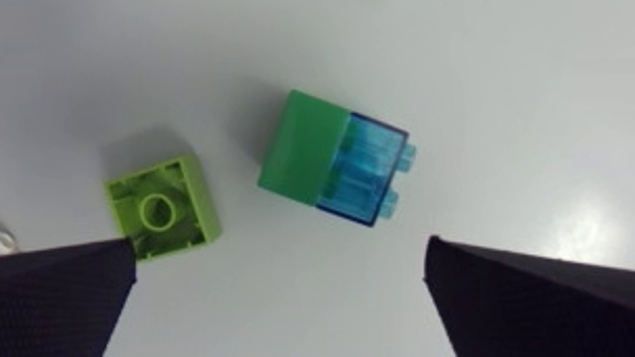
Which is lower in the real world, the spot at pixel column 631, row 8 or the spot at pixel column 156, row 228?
the spot at pixel column 631, row 8
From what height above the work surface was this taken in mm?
173 mm
